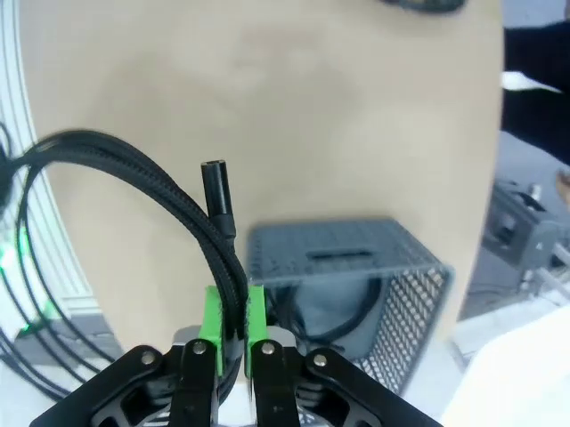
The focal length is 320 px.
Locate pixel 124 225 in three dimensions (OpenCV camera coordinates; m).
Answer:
(-0.201, 0.006, 0.371)

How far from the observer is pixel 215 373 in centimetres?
9.1

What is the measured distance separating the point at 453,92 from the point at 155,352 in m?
0.402

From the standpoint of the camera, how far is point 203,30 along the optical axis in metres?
0.283

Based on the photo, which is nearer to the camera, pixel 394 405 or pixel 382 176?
pixel 394 405

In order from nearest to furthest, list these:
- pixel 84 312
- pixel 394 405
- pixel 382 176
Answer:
pixel 394 405, pixel 382 176, pixel 84 312

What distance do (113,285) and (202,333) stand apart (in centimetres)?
37.2

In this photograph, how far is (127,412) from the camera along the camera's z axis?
0.080m

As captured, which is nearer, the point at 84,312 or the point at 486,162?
the point at 486,162

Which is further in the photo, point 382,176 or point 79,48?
point 382,176

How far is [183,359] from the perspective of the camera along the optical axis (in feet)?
0.306

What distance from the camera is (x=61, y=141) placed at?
0.364 feet

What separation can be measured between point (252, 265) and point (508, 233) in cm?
179.2

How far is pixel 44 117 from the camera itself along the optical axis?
0.295m

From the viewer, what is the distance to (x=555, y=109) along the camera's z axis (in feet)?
1.701

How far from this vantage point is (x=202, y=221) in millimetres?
119

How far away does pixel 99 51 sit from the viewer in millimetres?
274

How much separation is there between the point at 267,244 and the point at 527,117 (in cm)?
73.5

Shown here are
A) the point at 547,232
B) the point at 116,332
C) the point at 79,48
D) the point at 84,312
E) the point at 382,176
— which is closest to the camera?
the point at 79,48

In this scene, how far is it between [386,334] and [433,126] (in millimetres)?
315

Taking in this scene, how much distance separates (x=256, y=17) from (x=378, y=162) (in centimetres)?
21.5

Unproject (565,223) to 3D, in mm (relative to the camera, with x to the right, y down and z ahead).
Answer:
(1917, 21, 1626)

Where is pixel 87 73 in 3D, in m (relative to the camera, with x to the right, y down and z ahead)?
(-0.216, -0.161, 0.283)
